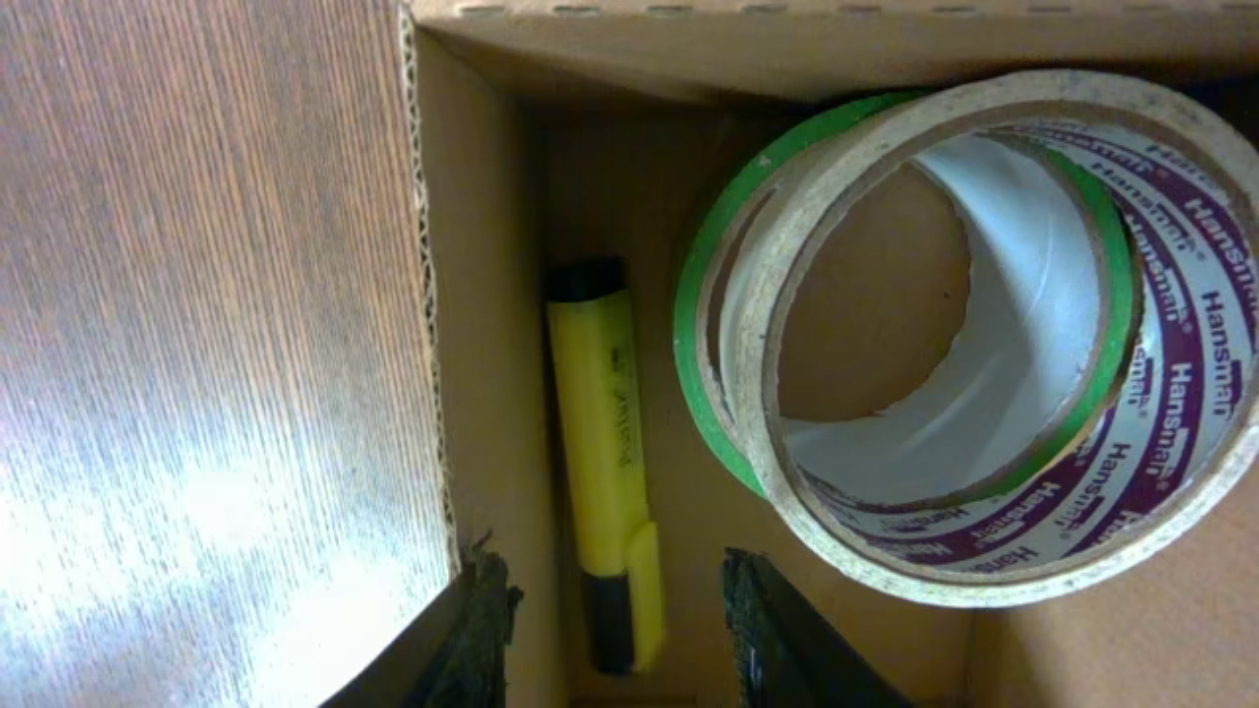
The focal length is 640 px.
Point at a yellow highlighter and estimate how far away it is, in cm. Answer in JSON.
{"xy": [604, 453], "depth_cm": 17.2}
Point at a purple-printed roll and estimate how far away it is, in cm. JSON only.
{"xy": [1181, 337], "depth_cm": 11.6}
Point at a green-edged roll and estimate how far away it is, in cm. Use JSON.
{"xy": [693, 337], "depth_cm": 14.1}
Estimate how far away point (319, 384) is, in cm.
18.7
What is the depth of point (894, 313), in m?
0.178
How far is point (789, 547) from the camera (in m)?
0.195
